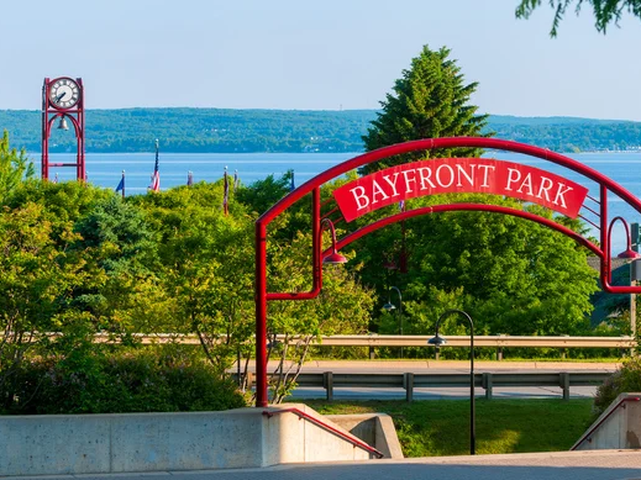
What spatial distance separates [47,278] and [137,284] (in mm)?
8165

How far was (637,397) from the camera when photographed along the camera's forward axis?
1813 cm

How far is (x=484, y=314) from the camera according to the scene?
143 ft

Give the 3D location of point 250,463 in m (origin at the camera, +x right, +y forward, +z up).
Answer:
(-0.86, 15.82, -2.73)

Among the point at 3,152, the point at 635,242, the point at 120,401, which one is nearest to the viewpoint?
the point at 120,401

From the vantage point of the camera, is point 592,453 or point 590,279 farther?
point 590,279

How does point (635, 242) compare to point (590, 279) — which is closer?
point (635, 242)

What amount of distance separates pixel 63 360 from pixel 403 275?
116ft

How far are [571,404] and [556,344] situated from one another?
708 centimetres

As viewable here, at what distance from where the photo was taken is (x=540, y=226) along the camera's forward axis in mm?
47244

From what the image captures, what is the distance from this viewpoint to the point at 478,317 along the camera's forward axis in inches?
1713

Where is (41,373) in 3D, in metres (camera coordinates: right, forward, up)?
(-3.57, 16.59, -1.70)

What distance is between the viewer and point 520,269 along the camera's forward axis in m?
46.8

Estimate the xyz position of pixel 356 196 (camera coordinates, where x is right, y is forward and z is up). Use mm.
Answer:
(513, 18526, 619)

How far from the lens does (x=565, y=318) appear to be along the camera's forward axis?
4318 centimetres

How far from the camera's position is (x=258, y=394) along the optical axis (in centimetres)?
1695

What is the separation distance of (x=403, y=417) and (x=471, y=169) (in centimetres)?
1019

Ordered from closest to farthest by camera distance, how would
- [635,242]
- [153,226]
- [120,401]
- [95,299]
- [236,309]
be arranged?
[120,401], [236,309], [635,242], [95,299], [153,226]

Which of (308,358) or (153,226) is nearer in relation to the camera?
(308,358)

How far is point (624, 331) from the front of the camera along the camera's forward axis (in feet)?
108

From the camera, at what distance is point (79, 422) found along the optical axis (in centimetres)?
1512

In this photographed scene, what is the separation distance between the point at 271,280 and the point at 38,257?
6.07 metres

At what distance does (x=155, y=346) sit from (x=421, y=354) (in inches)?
774
